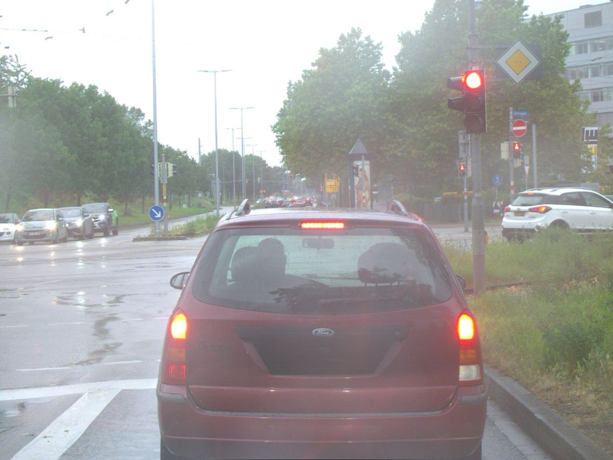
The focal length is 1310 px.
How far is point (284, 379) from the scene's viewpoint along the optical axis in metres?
6.06

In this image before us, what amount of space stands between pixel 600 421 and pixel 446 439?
257 cm

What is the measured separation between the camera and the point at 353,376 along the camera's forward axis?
20.0 feet

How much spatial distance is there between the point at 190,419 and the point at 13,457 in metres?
2.15

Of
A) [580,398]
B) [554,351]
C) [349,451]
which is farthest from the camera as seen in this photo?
[554,351]

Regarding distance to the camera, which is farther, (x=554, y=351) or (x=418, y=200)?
(x=554, y=351)

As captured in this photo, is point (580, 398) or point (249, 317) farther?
point (580, 398)

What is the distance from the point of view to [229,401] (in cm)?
613

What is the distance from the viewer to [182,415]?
239 inches

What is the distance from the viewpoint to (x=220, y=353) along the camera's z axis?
20.0 ft

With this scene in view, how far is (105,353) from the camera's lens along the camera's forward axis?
6128 mm

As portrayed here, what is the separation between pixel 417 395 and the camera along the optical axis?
609cm

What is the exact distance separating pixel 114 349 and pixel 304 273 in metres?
0.95

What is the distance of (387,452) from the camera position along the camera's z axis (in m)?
6.01

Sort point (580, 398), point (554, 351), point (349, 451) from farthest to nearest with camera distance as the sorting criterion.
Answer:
point (554, 351) > point (580, 398) > point (349, 451)

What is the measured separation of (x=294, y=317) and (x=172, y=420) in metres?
0.74

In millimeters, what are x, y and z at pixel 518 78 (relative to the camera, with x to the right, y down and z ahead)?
(2684, -1902, 16580)

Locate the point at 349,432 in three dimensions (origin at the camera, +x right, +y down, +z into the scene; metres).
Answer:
(0.20, 0.92, 6.04)

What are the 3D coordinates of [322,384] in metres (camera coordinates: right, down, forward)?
(0.07, 0.71, 6.06)

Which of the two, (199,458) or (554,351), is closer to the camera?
(199,458)

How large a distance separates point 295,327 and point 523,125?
3947cm

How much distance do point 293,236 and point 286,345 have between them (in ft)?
1.77

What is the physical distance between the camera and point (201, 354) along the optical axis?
19.9 feet
